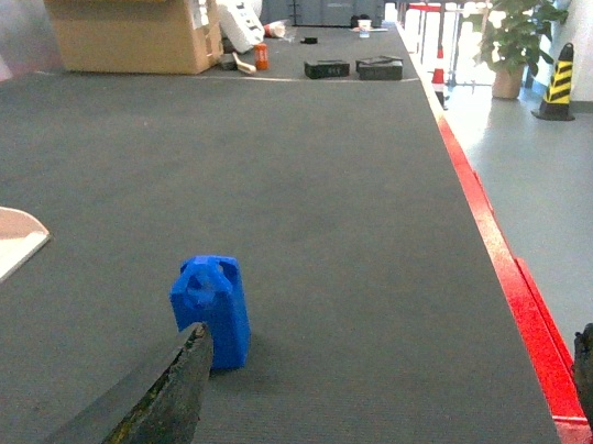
lateral correction for the red strip at (508, 286)	Right.
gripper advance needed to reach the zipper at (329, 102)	Zipper not found.
